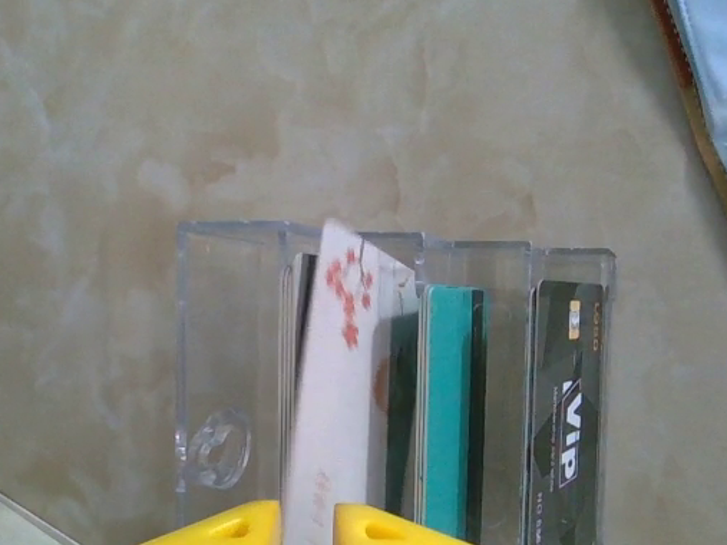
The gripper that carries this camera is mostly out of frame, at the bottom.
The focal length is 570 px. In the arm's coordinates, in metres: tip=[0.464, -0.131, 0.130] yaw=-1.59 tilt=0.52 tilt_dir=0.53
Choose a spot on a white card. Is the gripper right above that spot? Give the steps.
White card: at (341, 320)
Going straight down, the gripper lands at: (336, 496)
Offset right in the picture ≈ 0.000 m
Offset up in the picture ≈ 0.035 m
Picture right, in the arm's axes = (cos(yaw), sin(yaw)) = (cos(-1.59), sin(-1.59)) = (-0.019, -1.000)
Picture up, in the arm's axes = (-sin(yaw), cos(yaw)) = (1.000, -0.019)
Move = offset right × picture right + offset up × picture up = 0.000 × (-0.019, -1.000) + 0.035 × (1.000, -0.019) = (0.035, -0.001) m
Target = tip + move = (0.464, -0.131) + (0.035, -0.001) = (0.499, -0.132) m
Length of the move = √(0.035² + (-0.001)²) = 0.035 m
Lined up (within 0.02 m)? 0.035 ≥ 0.02, so no
